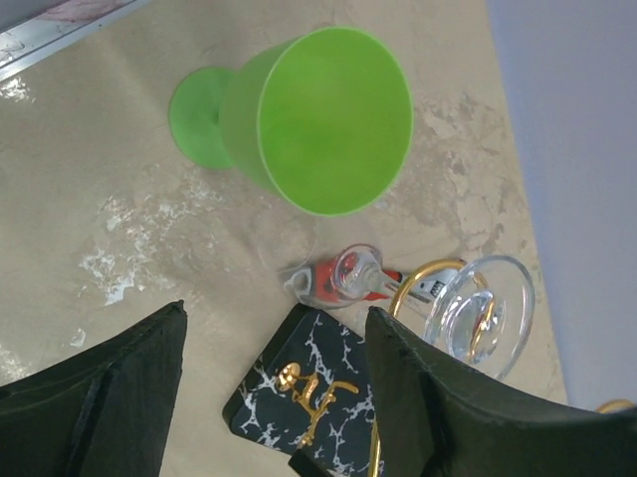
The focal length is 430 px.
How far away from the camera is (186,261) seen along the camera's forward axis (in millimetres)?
339

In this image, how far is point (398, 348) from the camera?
0.103 m

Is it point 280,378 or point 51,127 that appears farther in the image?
point 280,378

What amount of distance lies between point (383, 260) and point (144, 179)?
0.255 meters

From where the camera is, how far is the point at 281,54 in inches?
6.64

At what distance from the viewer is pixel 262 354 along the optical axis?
0.398 meters

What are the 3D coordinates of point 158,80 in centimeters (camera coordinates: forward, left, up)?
(29.6, 11.3, 11.1)

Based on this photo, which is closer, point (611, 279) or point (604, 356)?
point (611, 279)

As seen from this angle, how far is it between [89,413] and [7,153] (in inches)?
10.02

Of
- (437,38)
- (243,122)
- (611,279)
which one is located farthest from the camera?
(611,279)

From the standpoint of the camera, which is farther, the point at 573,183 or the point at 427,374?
the point at 573,183

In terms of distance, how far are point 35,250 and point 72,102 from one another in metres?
0.102

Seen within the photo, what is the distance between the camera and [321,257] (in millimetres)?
411

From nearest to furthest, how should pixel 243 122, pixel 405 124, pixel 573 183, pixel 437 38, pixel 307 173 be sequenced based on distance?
pixel 243 122, pixel 405 124, pixel 307 173, pixel 437 38, pixel 573 183

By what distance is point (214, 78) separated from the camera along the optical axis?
0.315 metres

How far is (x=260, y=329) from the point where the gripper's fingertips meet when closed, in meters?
0.255

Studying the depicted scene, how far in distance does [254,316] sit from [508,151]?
1.186 ft

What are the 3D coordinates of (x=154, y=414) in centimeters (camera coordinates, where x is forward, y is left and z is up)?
(11.0, 4.3, -4.7)

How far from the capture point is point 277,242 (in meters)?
0.380

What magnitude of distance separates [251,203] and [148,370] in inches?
10.22

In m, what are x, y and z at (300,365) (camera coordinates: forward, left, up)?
(0.403, 0.018, -0.120)

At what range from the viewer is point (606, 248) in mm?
534

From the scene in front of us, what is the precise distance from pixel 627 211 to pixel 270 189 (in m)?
0.463

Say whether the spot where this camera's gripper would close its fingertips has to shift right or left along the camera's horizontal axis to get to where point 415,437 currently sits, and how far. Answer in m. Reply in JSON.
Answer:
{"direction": "right", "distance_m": 0.035}

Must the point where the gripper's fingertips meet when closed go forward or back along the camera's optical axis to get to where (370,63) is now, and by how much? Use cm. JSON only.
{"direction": "forward", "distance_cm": 5.6}

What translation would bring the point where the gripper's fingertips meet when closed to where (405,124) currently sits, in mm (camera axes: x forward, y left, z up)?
(66, -57, 82)

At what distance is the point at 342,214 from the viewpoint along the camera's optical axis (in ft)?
0.667
